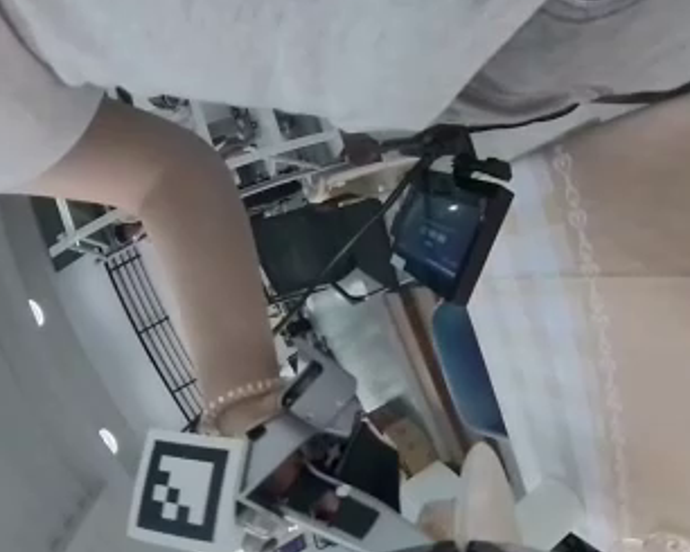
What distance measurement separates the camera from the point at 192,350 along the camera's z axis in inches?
10.00

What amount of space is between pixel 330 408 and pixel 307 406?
16mm

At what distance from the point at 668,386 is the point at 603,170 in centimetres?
21.1

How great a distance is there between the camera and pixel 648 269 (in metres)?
0.216

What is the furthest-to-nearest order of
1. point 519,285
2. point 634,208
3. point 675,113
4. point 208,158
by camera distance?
point 519,285 > point 208,158 > point 634,208 > point 675,113

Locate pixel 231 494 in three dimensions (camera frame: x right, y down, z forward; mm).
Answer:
(-73, 118, 174)

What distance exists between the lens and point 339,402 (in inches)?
9.13

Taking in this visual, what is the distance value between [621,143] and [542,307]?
210 millimetres

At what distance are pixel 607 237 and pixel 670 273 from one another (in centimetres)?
6.9

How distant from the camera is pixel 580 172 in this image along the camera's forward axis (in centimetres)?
26.8

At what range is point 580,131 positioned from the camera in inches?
10.21

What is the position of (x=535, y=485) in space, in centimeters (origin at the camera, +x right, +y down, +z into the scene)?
(33.6, 38.1, 47.4)

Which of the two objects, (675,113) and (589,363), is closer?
(675,113)

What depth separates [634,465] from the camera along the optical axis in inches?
9.88

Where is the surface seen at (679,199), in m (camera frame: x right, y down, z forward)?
(0.234, -0.077, 0.180)

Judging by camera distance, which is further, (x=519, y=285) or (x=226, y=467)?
(x=519, y=285)

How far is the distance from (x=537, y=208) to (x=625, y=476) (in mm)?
348

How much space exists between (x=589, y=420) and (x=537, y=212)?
0.267 meters

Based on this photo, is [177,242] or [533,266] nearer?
[177,242]

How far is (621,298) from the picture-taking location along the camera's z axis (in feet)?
0.818

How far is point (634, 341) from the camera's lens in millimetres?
239

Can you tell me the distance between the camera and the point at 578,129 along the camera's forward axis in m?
0.261

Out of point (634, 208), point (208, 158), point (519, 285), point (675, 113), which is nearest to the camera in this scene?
point (675, 113)
